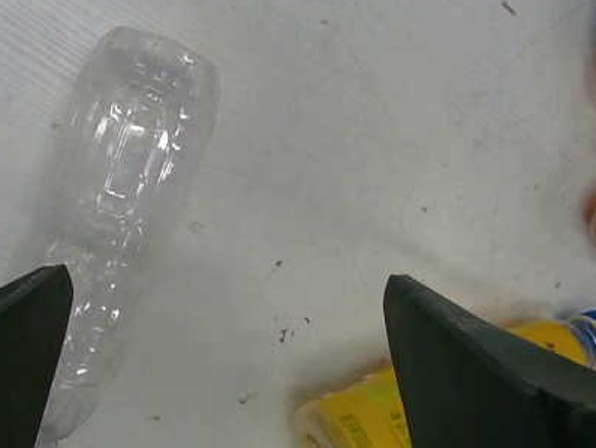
* **point (x=375, y=334)/point (x=367, y=430) closer to camera:** point (x=367, y=430)
* **greater camera distance (point (x=581, y=99), point (x=298, y=289)):** point (x=581, y=99)
* **est. distance point (x=500, y=141) to point (x=565, y=104):** 5.5 centimetres
* **point (x=500, y=141) distance from lens:** 37.6 centimetres
* **real distance point (x=367, y=430) to point (x=298, y=289):** 8.4 centimetres
* **camera-to-point (x=183, y=62) distance:** 29.0 centimetres
* **3D dist point (x=375, y=334) to point (x=581, y=99):** 20.5 centimetres
* **point (x=565, y=104) z distance from camera:** 39.2 centimetres
